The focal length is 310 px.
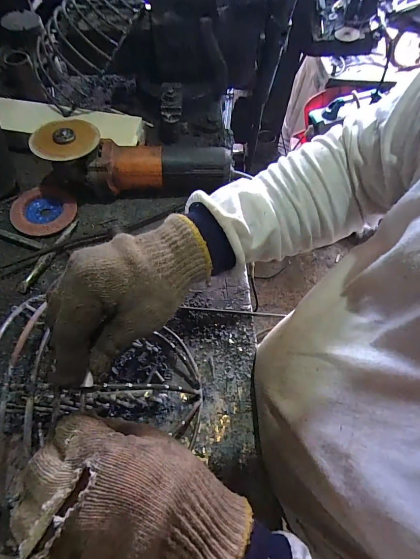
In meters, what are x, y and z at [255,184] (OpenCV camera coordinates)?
(0.042, -0.089, 0.285)

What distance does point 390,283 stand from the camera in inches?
8.50

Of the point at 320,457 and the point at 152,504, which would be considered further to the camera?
the point at 320,457

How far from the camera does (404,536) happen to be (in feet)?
0.50

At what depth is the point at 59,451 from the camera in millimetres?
192

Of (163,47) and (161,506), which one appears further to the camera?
(163,47)

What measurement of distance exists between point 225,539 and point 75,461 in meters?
0.10

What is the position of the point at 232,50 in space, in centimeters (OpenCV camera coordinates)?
(3.9, -38.8, 51.8)

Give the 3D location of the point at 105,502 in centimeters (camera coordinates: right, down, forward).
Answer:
(-5.7, 12.3, 16.8)

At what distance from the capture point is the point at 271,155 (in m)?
1.40

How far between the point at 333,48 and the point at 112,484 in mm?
1335

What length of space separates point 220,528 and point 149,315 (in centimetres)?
14.2

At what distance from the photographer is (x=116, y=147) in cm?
45.0

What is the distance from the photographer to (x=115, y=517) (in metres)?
0.17

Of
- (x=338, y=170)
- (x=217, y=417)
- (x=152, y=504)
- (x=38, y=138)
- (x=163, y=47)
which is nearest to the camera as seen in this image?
(x=152, y=504)

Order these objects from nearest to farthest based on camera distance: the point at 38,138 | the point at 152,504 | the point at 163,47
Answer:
the point at 152,504, the point at 38,138, the point at 163,47

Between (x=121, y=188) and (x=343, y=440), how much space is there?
429mm

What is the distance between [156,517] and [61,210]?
0.43m

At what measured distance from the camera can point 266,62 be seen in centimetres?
55.9

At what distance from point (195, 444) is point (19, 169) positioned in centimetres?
49.5

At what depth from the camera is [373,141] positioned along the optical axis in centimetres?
25.5

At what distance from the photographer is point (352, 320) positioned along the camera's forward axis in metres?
0.25

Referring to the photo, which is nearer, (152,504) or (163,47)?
(152,504)
